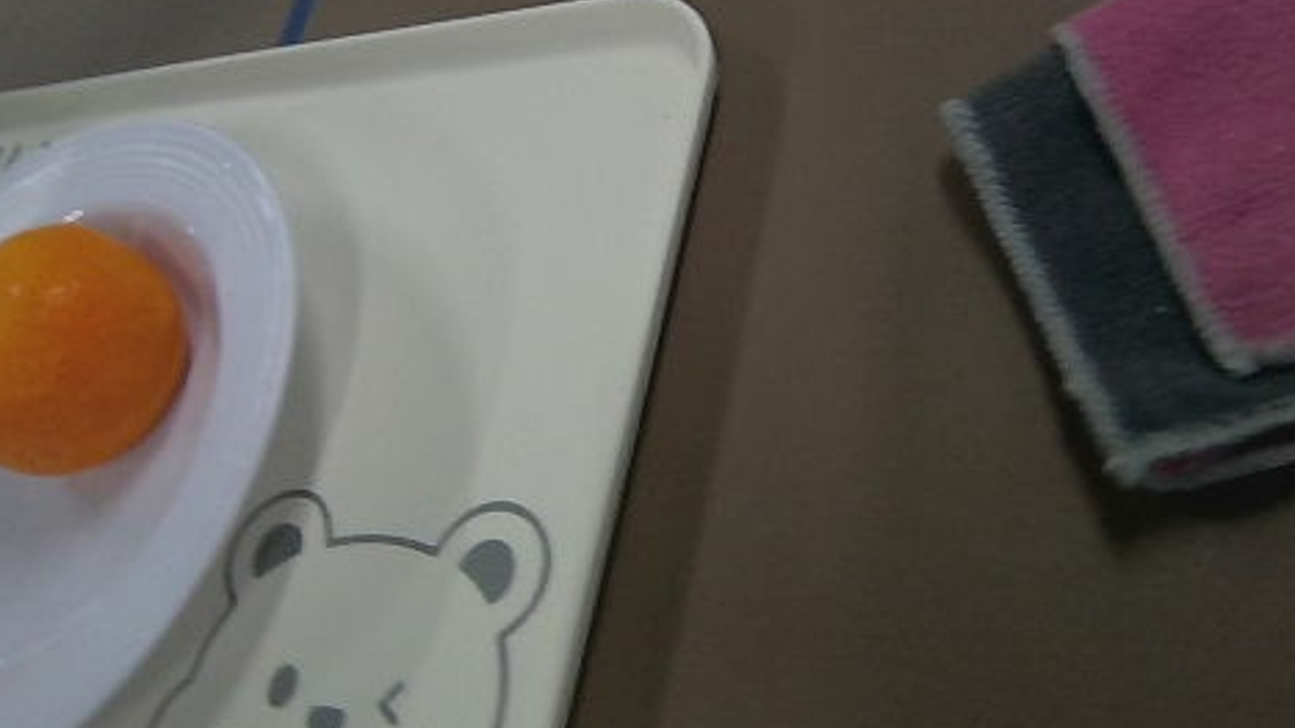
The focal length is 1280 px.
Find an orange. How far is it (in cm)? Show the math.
Location: (59, 347)
Opposite edges: (17, 471), (97, 230)
Apparent size = sqrt((97 - 17)^2 + (471 - 230)^2) = 254 px
Actual size: about 7.4 cm
Depth = focal length * actual size / apparent size = 1280 * 7.4 / 254 = 37.3 cm
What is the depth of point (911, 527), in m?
0.276
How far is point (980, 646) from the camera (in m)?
0.256
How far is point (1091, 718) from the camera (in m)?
0.239
